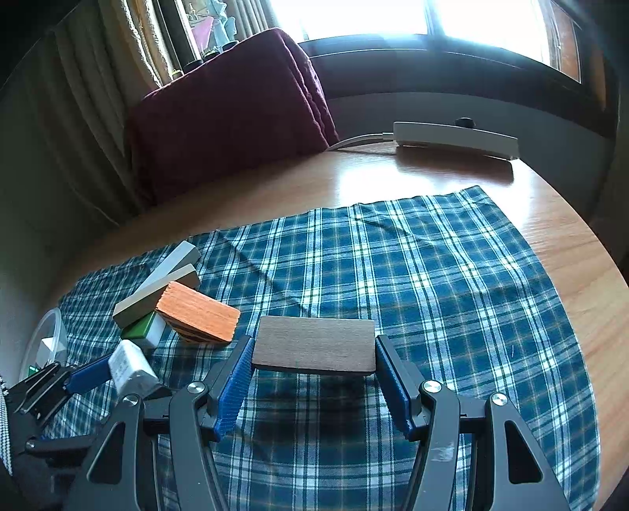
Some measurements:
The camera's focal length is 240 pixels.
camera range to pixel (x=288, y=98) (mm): 296
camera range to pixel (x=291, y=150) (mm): 356
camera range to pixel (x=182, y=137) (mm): 356
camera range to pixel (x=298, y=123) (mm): 323
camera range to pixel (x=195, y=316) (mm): 151
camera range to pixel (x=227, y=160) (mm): 377
